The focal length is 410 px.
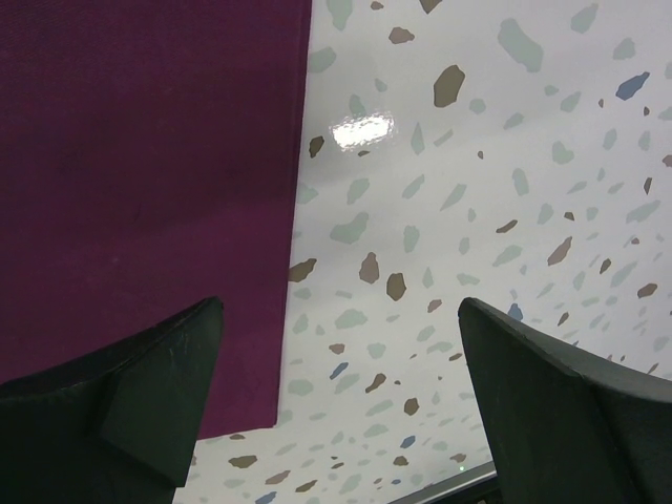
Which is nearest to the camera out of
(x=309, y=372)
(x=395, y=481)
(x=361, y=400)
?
(x=309, y=372)

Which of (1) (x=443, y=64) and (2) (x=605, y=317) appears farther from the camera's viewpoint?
(2) (x=605, y=317)

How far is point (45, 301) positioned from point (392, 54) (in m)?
0.19

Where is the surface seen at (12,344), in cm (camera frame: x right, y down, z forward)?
(-15.4, 4.0, 18.9)

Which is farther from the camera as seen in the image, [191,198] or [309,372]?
[309,372]

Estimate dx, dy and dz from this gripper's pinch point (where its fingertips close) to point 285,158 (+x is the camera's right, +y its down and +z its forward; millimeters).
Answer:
(-25, -62, 34)

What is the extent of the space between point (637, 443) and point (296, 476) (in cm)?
30.5

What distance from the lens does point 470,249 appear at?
0.807 feet

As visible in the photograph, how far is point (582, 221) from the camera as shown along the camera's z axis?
26.1 centimetres

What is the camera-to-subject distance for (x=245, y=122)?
17.0cm

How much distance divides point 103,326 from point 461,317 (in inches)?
6.54

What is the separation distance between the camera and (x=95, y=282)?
0.607 feet

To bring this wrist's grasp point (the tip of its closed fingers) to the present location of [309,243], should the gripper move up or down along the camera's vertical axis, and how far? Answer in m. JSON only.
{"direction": "up", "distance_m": 0.026}

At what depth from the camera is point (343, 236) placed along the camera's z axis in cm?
21.6

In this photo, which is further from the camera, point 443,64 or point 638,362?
point 638,362

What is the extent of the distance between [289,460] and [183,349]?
9.01 inches

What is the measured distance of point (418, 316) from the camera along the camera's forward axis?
26.3cm

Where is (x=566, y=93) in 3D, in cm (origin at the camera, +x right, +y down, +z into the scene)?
(11.4, -8.4, 20.9)

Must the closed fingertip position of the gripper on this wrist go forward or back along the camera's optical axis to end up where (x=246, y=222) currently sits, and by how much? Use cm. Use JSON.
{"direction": "forward", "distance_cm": 4.3}

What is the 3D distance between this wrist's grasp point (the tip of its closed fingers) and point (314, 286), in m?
0.08

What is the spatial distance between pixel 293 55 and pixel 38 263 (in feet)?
0.45

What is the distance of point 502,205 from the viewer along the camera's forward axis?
23.6 centimetres

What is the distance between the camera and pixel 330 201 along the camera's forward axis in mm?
203

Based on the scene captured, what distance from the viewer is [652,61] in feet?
0.70

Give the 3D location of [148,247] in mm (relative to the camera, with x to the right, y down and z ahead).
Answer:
(-88, -5, 184)

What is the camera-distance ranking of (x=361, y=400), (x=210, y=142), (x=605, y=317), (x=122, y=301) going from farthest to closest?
(x=605, y=317) > (x=361, y=400) > (x=122, y=301) > (x=210, y=142)

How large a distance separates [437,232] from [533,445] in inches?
5.94
